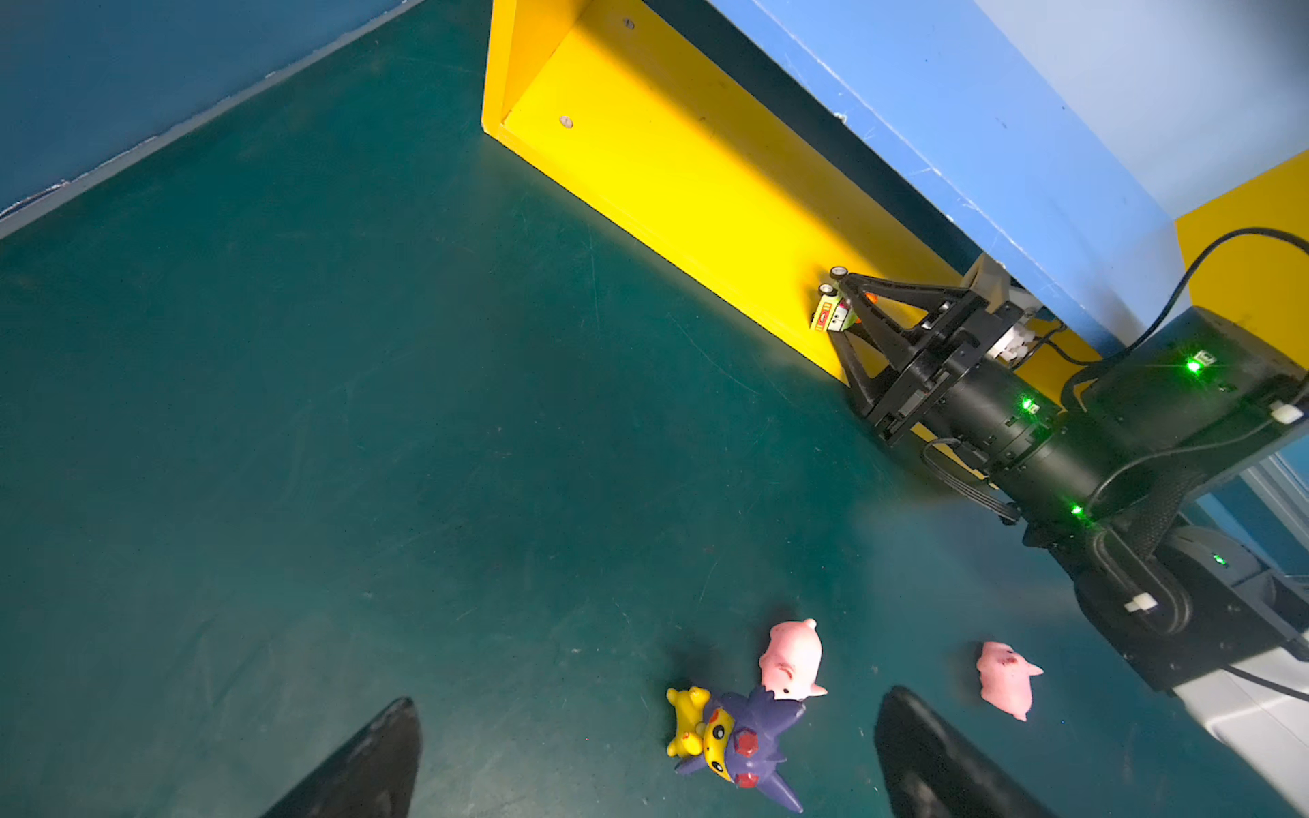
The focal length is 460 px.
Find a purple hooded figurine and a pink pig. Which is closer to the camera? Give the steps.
Purple hooded figurine: at (747, 722), depth ≈ 21.0 cm
Pink pig: at (788, 662), depth ≈ 26.1 cm
Compare the depths: 21.0 < 26.1
Closer to the camera: purple hooded figurine
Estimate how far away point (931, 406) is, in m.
0.283
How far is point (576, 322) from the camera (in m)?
0.281
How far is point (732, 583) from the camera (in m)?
0.282
